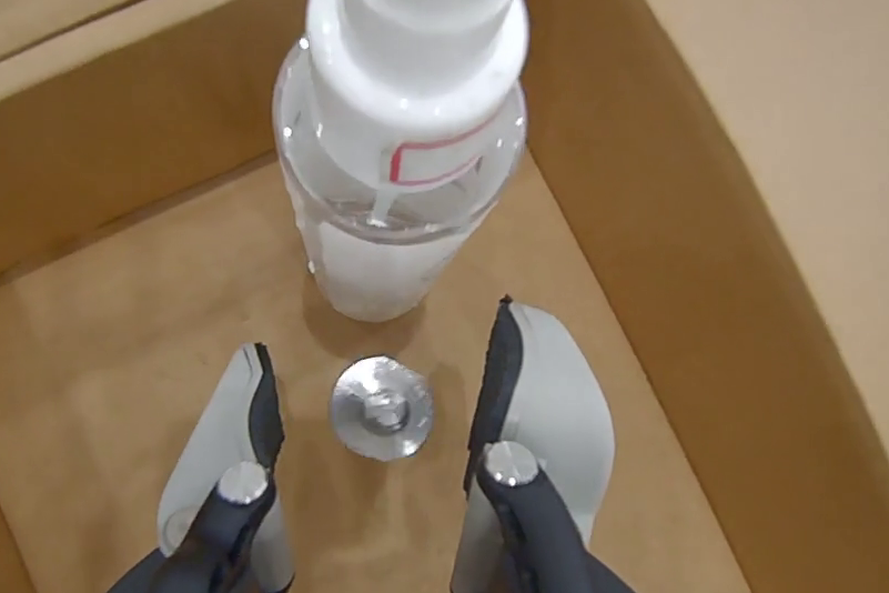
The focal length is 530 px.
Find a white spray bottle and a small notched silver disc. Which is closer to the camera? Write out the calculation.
White spray bottle: pixel (398, 101), depth ≈ 5.9 cm
Small notched silver disc: pixel (379, 411), depth ≈ 16.4 cm
Comparison: 5.9 < 16.4
Closer: white spray bottle
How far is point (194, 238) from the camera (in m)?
0.17
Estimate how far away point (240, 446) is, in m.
0.10
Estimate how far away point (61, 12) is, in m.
0.11
